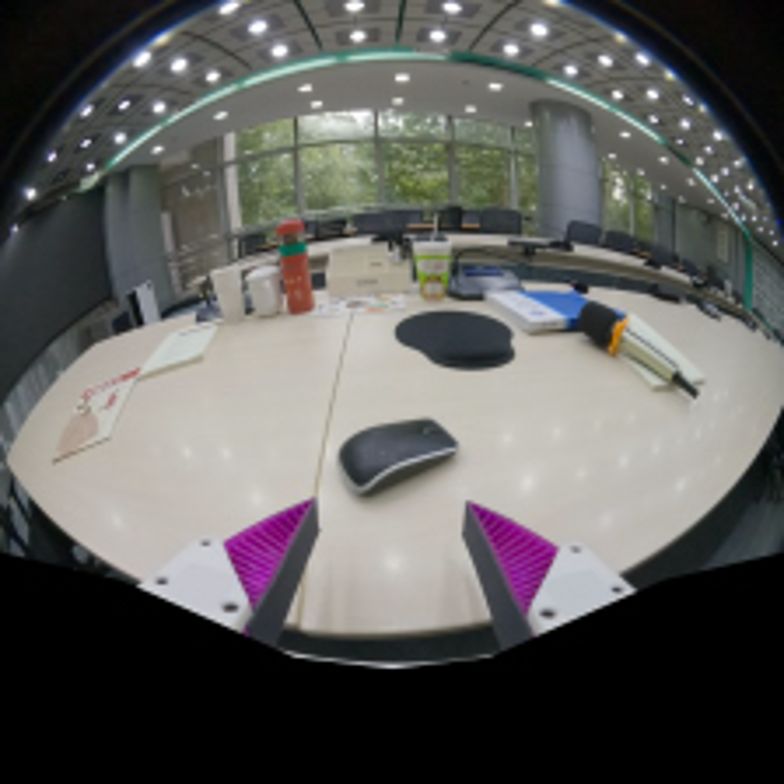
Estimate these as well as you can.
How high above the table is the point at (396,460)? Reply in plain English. Its height is 0.024 m.
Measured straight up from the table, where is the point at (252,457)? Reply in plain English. Its height is 0.000 m.
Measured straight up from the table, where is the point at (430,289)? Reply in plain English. Its height is 0.036 m.
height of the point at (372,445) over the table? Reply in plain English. Its height is 0.025 m.
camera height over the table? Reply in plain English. It's 0.211 m up.
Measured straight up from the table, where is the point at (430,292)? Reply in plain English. It's 0.029 m up.
